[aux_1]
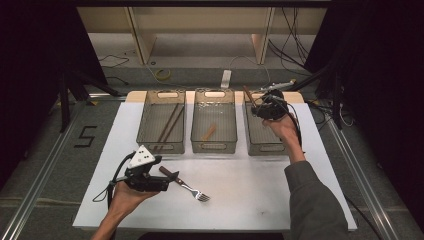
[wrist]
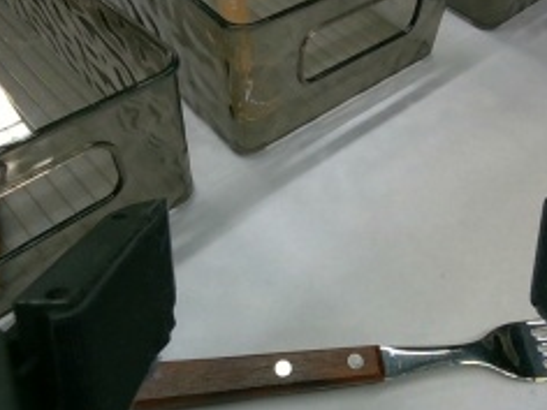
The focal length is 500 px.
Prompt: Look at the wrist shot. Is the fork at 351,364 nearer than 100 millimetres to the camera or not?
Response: No.

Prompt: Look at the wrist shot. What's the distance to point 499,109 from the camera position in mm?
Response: 280 millimetres or so.

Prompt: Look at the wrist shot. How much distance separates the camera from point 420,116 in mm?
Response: The depth is 276 millimetres.

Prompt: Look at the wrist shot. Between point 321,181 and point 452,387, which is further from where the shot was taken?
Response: Point 321,181 is more distant.

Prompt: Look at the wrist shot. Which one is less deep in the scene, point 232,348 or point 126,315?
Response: I'd say point 126,315.

